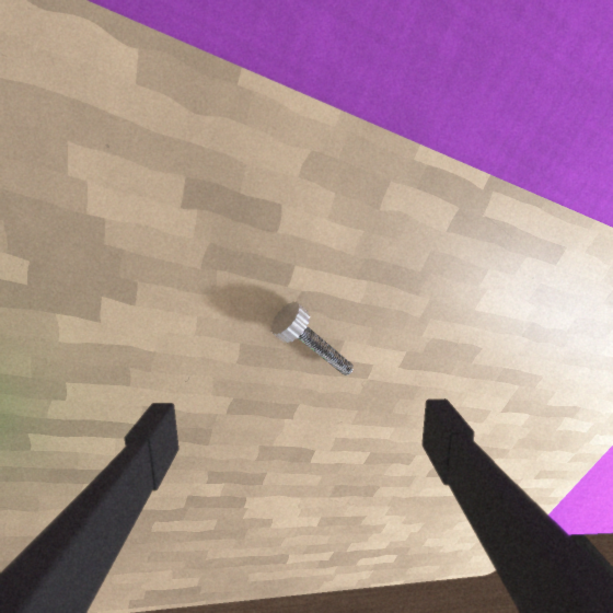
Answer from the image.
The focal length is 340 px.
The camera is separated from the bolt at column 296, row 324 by 6 in.
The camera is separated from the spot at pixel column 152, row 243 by 6 in.
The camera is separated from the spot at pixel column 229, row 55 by 5 in.
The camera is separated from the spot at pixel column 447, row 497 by 12 in.
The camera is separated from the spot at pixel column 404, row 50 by 5 in.
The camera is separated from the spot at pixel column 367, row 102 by 5 in.
